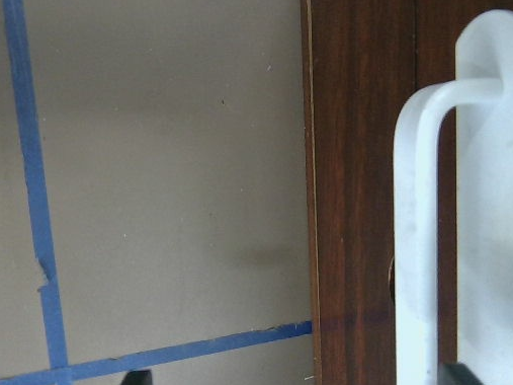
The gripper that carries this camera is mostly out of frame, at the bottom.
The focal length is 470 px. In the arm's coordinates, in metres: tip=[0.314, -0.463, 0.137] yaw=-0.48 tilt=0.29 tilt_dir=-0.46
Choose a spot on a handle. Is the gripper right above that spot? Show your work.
Handle: pixel (492, 87)
Going straight down, the gripper lands at: (214, 276)
Offset right in the image ≈ 0.054 m
Offset up in the image ≈ 0.093 m
Image right, in the arm's axes = (cos(yaw), sin(yaw)) = (cos(-0.48), sin(-0.48)) = (0.887, -0.462)
Image up, in the arm's axes = (-sin(yaw), cos(yaw)) = (0.462, 0.887)
Move = offset right × image right + offset up × image up = 0.054 × (0.887, -0.462) + 0.093 × (0.462, 0.887) = (0.091, 0.058) m
Target = tip + move = (0.314, -0.463) + (0.091, 0.058) = (0.405, -0.405) m
Length of the move = √(0.091² + 0.058²) = 0.108 m
Lined up (within 0.02 m)? 0.108 ≥ 0.02, so no
